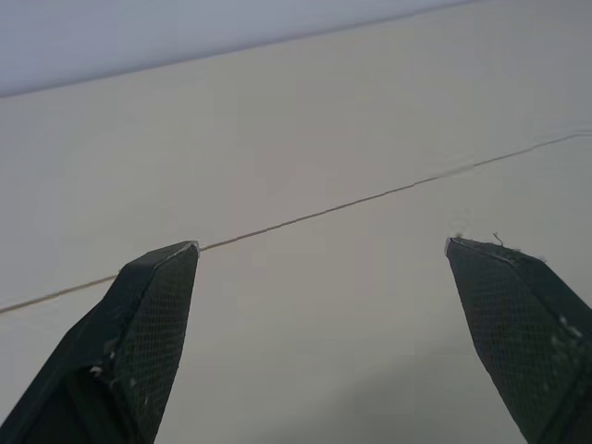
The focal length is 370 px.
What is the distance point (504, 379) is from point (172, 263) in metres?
0.075

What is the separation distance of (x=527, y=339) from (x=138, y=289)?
0.240 feet

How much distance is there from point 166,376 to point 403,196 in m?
0.221

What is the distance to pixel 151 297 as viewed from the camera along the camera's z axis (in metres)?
0.069

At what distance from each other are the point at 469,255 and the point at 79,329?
0.085 meters

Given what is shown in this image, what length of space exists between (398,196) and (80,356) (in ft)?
0.774

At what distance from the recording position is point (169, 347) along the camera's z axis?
77 millimetres

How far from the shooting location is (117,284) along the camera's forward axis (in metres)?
0.069

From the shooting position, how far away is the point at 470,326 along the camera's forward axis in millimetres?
90

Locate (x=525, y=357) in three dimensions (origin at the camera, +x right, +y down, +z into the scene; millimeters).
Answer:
(43, 26, 68)

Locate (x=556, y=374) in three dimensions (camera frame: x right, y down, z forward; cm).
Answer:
(4.4, 2.6, 6.0)

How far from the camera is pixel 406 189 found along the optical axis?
269mm

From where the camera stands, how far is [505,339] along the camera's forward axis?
0.074m

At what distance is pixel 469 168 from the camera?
0.282 metres

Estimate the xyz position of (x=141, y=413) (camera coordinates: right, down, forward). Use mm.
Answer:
(-28, 34, 64)

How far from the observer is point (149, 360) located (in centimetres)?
6.7

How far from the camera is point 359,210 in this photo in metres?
0.254
